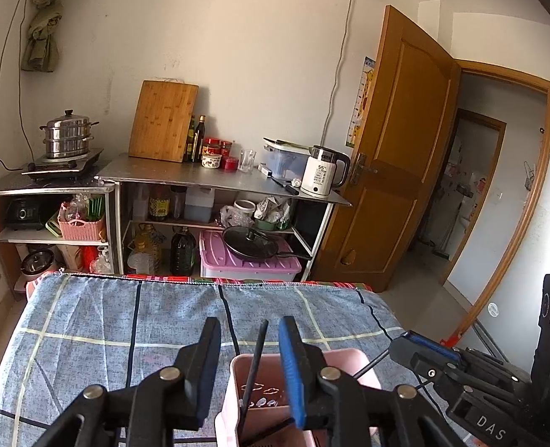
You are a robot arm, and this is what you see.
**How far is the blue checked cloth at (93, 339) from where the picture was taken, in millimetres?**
288 mm

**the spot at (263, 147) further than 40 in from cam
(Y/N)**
Y

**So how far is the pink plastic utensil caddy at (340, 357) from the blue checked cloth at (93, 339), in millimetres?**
349 mm

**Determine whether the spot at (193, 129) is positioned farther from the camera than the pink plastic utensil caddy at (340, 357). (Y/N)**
Y

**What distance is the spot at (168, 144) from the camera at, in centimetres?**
124.1 cm

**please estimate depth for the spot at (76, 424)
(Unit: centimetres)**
3.9 cm

